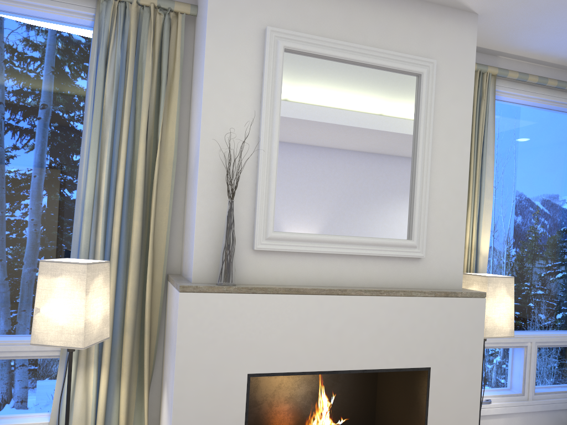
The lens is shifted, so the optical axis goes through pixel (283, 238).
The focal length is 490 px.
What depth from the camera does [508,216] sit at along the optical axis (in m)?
3.09

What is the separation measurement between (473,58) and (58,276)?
2.14 meters

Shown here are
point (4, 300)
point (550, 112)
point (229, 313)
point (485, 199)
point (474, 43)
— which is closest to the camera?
point (229, 313)

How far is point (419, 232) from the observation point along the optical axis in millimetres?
2316

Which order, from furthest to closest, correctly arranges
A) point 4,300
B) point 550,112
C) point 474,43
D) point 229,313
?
point 550,112, point 474,43, point 4,300, point 229,313

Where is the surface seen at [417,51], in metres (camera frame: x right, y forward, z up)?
(0.63, 2.32, 0.89)

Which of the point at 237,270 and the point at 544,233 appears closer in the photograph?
the point at 237,270

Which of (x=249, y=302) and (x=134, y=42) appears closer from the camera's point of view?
(x=249, y=302)

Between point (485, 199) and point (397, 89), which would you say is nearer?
point (397, 89)

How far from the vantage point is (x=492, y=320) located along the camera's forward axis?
2.51m

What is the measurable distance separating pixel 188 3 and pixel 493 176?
1.90m

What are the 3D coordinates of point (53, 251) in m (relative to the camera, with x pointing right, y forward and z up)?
(-1.06, 2.26, -0.06)

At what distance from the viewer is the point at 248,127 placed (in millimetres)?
2065

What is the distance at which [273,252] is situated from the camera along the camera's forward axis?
83.2 inches

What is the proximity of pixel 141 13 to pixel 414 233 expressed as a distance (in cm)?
161

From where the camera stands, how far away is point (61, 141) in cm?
226

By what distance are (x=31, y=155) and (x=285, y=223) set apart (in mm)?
1200

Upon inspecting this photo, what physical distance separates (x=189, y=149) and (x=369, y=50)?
0.94 m

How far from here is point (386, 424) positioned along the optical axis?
2588 millimetres

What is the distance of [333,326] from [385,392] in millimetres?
754

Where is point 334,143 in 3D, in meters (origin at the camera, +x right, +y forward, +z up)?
(0.23, 2.18, 0.43)

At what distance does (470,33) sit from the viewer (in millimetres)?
2416

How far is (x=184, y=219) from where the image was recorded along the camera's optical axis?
2328 mm
